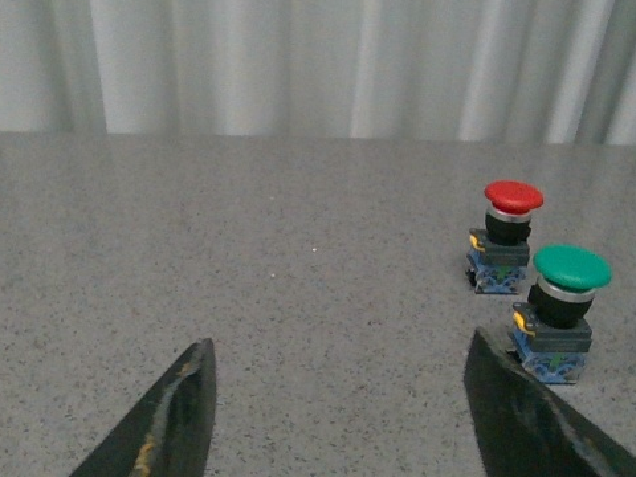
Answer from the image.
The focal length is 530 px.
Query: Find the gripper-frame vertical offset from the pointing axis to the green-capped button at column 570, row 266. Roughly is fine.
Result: Down: 8 cm
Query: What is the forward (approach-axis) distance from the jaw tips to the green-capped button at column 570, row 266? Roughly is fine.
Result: ~15 cm
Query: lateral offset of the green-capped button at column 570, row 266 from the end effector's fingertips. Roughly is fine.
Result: Right: 14 cm
